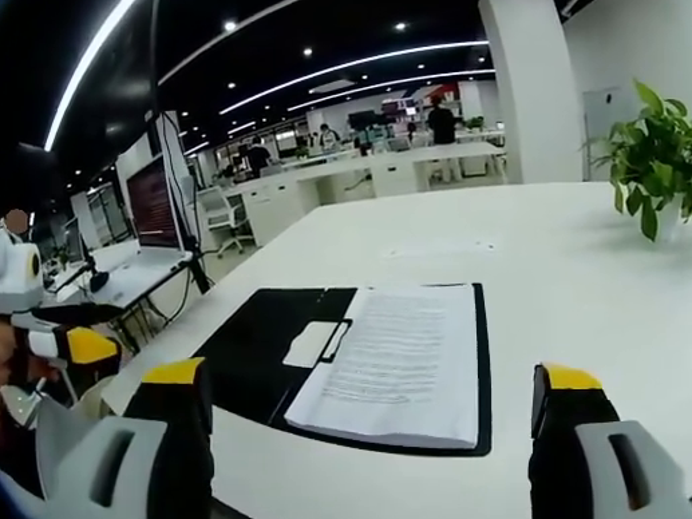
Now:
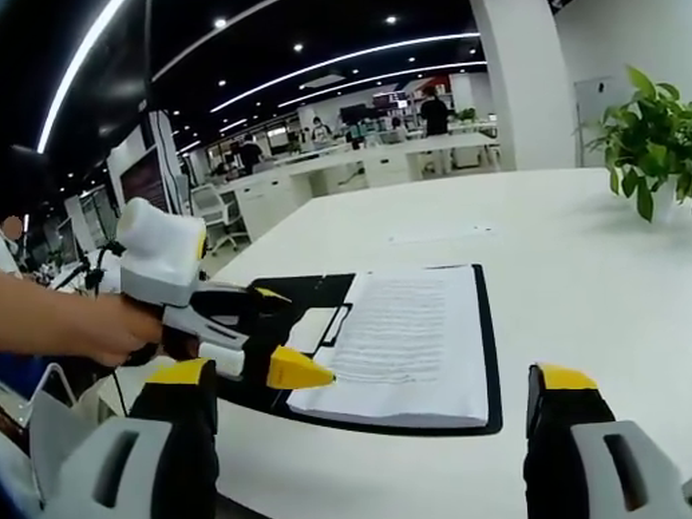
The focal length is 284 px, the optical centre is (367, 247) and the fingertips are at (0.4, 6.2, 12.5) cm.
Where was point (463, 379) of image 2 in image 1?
[456, 401]
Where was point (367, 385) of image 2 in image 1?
[363, 404]
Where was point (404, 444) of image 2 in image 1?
[398, 462]
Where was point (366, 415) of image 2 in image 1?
[361, 432]
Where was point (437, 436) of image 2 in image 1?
[430, 456]
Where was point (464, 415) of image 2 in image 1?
[455, 437]
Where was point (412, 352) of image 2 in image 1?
[408, 372]
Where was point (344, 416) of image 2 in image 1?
[341, 433]
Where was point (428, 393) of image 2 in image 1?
[422, 414]
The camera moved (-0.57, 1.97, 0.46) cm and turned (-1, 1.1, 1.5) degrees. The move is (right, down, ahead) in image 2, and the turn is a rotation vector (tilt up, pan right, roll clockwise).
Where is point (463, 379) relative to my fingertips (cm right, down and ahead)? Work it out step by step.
In image 1: (456, 401)
Lens distortion: too large to triangulate
Depth: about 26.1 cm
Right of the camera: about 10.1 cm
Down from the camera: about 13.8 cm
From the fingertips = (right, down, depth) - fingertips = (10.1, 13.8, 26.1) - (0.4, 6.2, 12.5) = (9.7, 7.6, 13.6) cm
Between the fingers? no
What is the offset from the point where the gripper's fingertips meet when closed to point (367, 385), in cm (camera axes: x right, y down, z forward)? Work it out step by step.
In image 1: (363, 404)
Lens distortion: too large to triangulate
Depth: about 28.5 cm
Right of the camera: about 0.0 cm
Down from the camera: about 15.3 cm
From the fingertips = (right, down, depth) - fingertips = (0.0, 15.3, 28.5) - (0.4, 6.2, 12.5) = (-0.4, 9.1, 16.0) cm
Between the fingers? no
